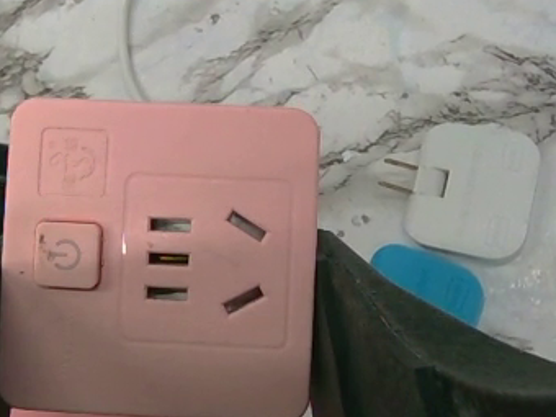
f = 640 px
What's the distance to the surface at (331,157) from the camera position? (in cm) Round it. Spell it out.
thirty-seven centimetres

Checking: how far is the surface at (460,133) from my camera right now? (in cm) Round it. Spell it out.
thirty-three centimetres

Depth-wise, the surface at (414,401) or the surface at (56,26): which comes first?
the surface at (414,401)

